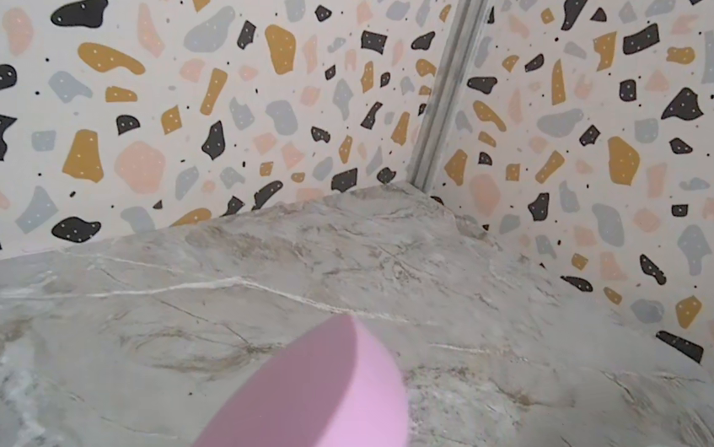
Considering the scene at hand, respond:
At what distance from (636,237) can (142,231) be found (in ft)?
2.08

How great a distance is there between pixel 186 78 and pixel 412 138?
43.9cm

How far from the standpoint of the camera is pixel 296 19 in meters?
0.66

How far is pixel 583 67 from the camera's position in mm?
782

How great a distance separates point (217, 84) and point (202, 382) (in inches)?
12.48

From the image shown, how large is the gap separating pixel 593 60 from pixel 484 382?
45.9 cm

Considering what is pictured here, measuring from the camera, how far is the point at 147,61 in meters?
0.55

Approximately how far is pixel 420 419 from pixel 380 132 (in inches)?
19.09

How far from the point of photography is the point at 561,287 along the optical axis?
754 millimetres

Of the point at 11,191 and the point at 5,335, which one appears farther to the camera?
the point at 11,191

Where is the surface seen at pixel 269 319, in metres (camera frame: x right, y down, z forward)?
(-0.085, 0.086, 0.533)

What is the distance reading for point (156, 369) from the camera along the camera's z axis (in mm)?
439

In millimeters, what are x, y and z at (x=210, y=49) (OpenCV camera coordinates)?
(-156, -170, 592)

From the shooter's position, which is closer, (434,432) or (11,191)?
(434,432)

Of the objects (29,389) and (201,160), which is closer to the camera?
(29,389)

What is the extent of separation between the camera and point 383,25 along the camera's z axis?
2.499 feet

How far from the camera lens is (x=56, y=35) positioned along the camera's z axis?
479 mm

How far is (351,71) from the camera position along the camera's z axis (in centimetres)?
76.1

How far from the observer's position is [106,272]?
20.64 inches

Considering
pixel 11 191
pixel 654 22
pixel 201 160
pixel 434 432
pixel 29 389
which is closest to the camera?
pixel 29 389

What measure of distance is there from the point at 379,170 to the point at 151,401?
1.882 feet

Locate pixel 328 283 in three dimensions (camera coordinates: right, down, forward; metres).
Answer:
(-0.033, 0.062, 0.609)

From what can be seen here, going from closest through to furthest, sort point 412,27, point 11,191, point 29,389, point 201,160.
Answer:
point 29,389 < point 11,191 < point 201,160 < point 412,27
